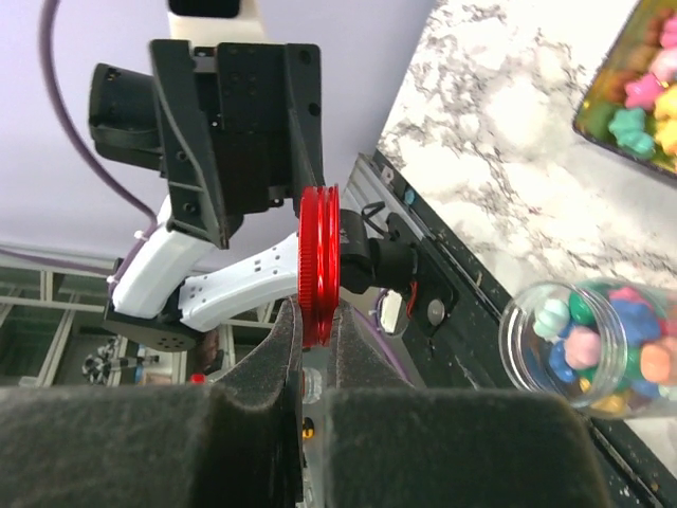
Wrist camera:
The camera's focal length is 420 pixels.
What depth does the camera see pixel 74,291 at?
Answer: 245.9cm
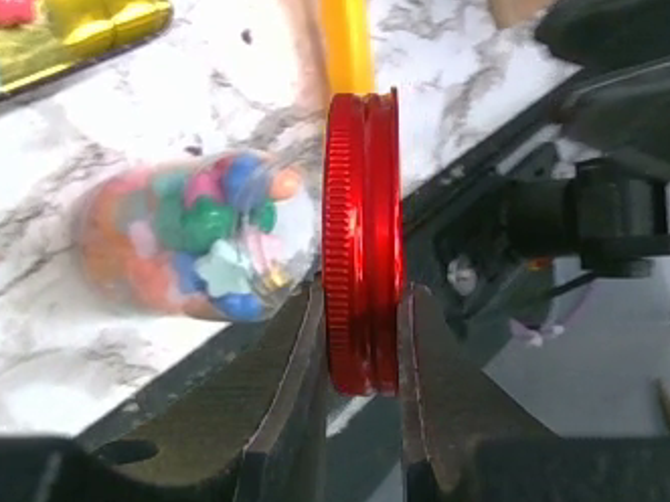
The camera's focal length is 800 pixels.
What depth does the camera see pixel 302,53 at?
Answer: 48.9cm
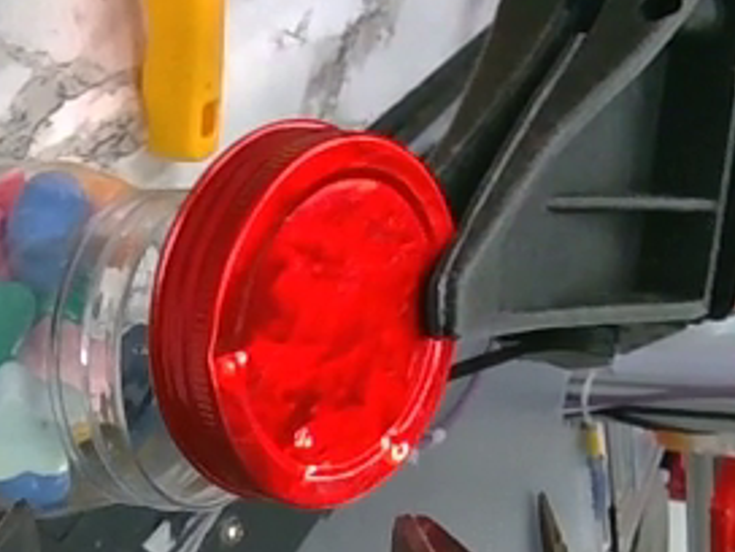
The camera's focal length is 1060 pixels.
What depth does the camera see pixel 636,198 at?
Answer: 22.5cm
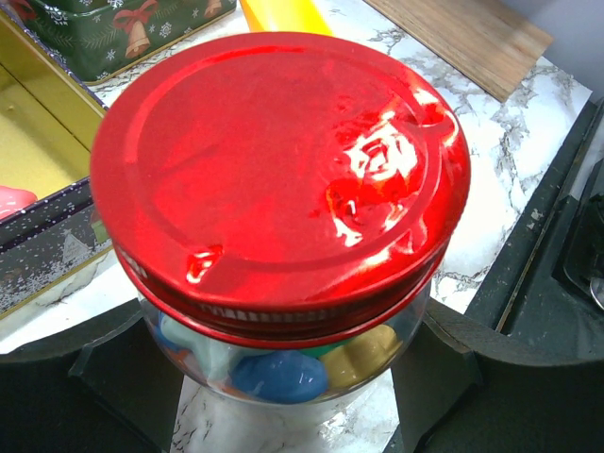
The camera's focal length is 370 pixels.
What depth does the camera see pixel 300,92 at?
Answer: 6.8cm
